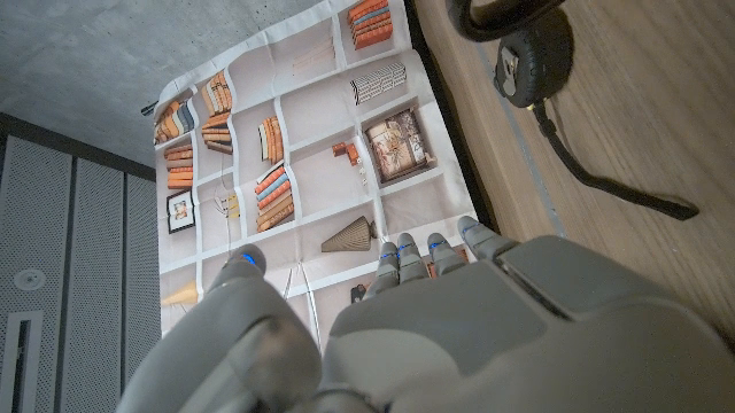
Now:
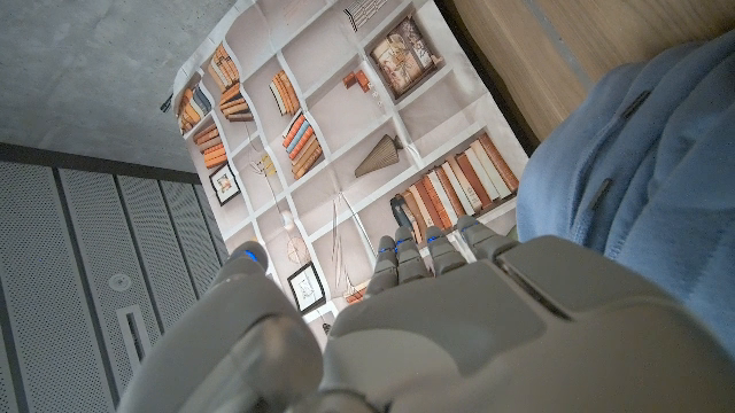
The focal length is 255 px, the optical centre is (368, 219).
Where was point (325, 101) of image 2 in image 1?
[310, 161]
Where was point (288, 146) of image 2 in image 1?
[260, 193]
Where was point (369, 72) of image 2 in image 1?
[360, 148]
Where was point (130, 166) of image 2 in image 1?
[97, 152]
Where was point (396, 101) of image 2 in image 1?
[381, 185]
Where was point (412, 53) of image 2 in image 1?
[407, 144]
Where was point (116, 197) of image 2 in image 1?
[67, 182]
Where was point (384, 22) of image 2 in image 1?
[386, 105]
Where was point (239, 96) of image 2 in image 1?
[224, 127]
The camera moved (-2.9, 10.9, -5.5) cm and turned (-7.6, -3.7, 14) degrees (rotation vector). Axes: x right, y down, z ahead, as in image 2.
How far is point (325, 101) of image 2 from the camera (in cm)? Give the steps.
Match in image 1: (310, 161)
Lens distortion: small, but non-square pixels can throw off triangulation
Estimated depth ≈ 69.0 cm
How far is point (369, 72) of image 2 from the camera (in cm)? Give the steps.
Match in image 1: (360, 148)
Lens distortion: small, but non-square pixels can throw off triangulation
Estimated depth ≈ 63.8 cm
